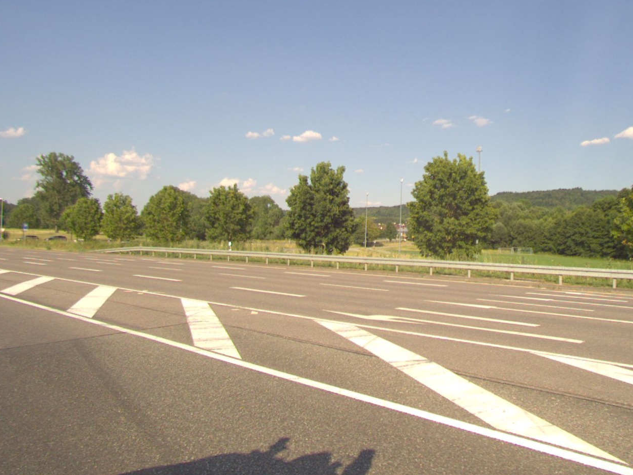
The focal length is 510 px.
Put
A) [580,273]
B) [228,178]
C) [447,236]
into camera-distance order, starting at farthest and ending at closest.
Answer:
[228,178], [447,236], [580,273]

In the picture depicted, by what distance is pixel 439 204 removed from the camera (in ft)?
121

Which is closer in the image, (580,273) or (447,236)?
(580,273)

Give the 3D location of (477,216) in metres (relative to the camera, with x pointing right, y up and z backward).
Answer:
(11.84, 1.50, -36.30)

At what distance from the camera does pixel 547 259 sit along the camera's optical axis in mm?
23077

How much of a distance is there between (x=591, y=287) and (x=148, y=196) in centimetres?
6446

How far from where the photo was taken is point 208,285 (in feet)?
41.9

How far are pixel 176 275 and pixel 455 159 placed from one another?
85.4 feet

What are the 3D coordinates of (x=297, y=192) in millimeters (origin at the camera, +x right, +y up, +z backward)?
(-1709, 4102, -47433)

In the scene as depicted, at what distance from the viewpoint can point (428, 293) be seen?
41.0 feet

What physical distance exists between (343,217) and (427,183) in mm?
12866

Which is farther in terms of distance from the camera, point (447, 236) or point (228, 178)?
point (228, 178)

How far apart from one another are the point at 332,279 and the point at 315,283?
84.1 inches

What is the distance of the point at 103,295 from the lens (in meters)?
10.3

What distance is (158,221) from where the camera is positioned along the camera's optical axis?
2773 inches

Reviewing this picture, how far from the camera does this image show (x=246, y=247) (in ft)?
108

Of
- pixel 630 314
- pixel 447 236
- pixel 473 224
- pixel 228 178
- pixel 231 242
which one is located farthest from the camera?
pixel 228 178

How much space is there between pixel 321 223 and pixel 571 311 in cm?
3866

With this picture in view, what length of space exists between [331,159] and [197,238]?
44.9ft

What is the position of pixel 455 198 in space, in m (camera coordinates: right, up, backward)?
(10.19, 2.76, -36.37)

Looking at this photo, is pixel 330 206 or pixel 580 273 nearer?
pixel 580 273

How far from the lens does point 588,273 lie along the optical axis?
22.0m

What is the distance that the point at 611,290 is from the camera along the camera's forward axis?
15416mm
